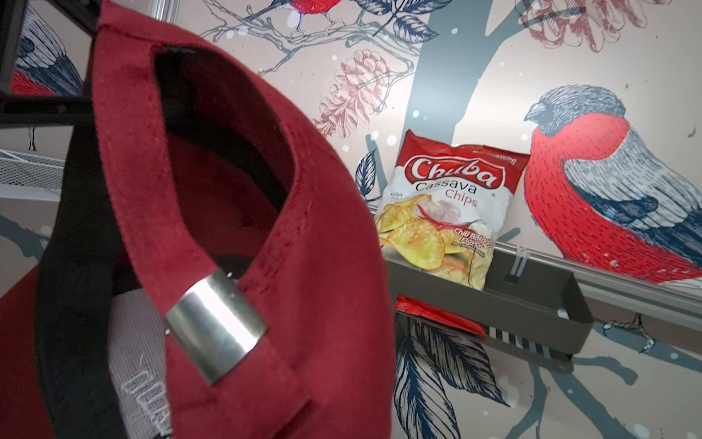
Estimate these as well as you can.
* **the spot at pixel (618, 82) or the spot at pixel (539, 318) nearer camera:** The spot at pixel (539, 318).
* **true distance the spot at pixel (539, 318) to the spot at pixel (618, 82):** 13.9 inches.
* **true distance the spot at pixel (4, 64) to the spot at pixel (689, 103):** 26.5 inches.
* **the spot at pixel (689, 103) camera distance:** 18.6 inches.
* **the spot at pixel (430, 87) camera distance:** 22.3 inches.
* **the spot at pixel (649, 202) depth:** 19.2 inches.
